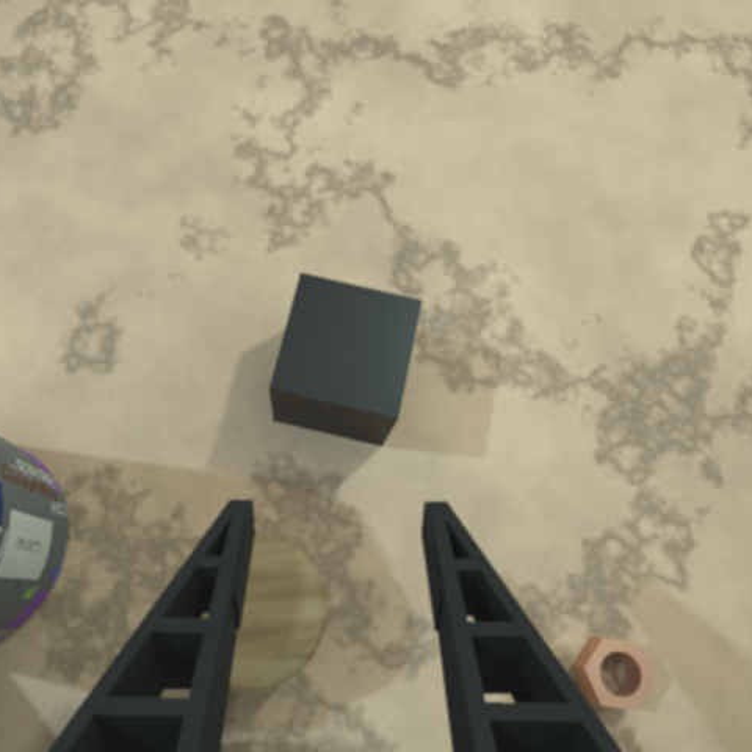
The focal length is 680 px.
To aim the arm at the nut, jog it 92 millimeters right and 87 millimeters down.
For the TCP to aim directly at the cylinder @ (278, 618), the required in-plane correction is 16 millimeters left and 51 millimeters down.
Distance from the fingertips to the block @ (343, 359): 68 millimeters.
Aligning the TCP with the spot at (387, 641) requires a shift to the right.
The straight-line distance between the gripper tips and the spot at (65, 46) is 242 millimeters.
